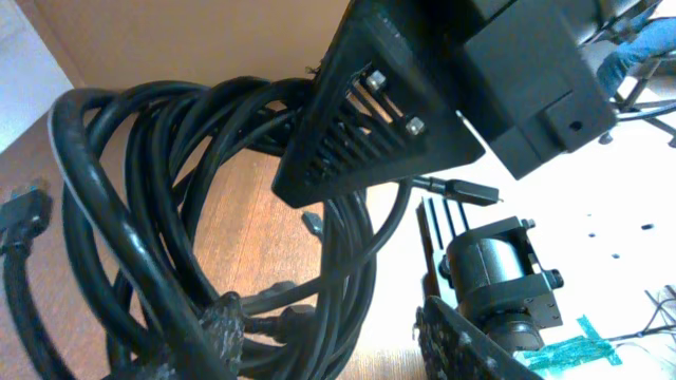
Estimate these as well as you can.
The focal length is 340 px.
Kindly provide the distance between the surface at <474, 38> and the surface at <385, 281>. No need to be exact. ~0.38 meters
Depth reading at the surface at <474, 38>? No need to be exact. Looks like 0.08 meters.
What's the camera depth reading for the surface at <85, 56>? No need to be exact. Maybe 0.75 meters.
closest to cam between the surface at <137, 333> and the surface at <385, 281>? That's the surface at <137, 333>.
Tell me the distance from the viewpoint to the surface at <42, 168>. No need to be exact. Around 0.59 meters.
